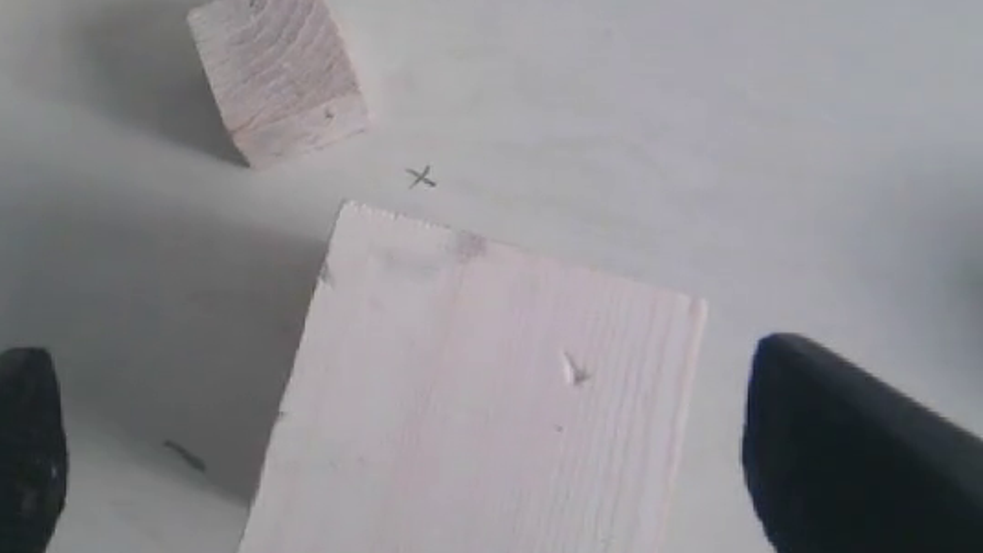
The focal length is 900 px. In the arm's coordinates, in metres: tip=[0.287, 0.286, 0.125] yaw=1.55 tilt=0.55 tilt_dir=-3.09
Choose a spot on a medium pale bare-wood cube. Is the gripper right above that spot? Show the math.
Medium pale bare-wood cube: at (471, 465)
Going straight down, the gripper lands at: (405, 380)
Gap right in the picture ≈ 0.013 m
Gap up in the picture ≈ -0.016 m
Picture right, in the arm's axes = (cos(yaw), sin(yaw)) = (cos(1.55), sin(1.55)) = (0.021, 1.000)
Picture up, in the arm's axes = (-sin(yaw), cos(yaw)) = (-1.000, 0.021)
Move = gap right × picture right + gap up × picture up = 0.013 × (0.021, 1.000) + (-0.016) × (-1.000, 0.021) = (0.016, 0.013) m
Goal = tip + move = (0.287, 0.286) + (0.016, 0.013) = (0.303, 0.299) m
Distance to move = √(0.016² + 0.013²) = 0.021 m
Lined up (within 0.02 m)? 0.021 ≥ 0.02, so no
